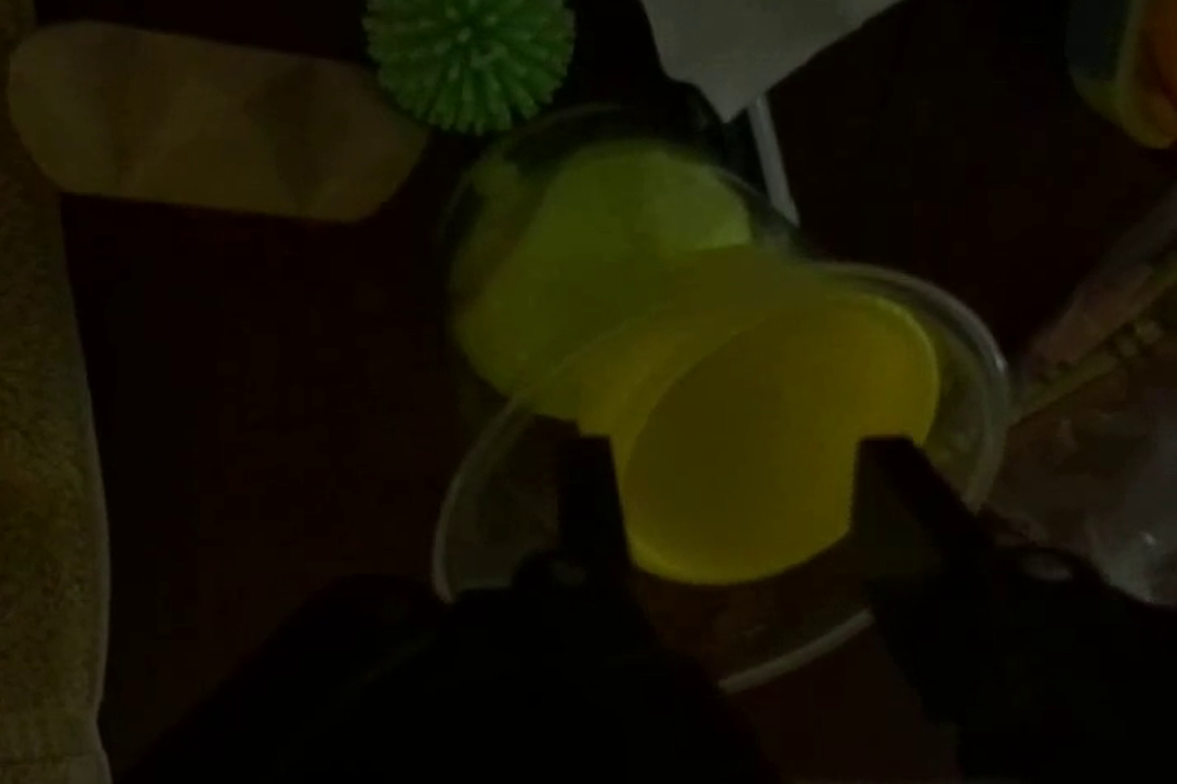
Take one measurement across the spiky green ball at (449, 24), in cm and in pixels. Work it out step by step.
Physical size: about 3.9 cm
Opposite edges: (365, 24), (574, 24)
Size in the image = 574 - 365 = 209 px
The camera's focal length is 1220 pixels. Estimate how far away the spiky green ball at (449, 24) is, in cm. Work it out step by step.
Depth = focal length * physical size / size in the image = 1220 * 3.9 / 209 = 22.8 cm
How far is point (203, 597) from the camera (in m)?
0.326
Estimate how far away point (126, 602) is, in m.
0.319
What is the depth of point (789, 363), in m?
0.183
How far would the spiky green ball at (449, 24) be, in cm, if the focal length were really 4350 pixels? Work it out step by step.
Depth = focal length * physical size / size in the image = 4350 * 3.9 / 209 = 81.2 cm
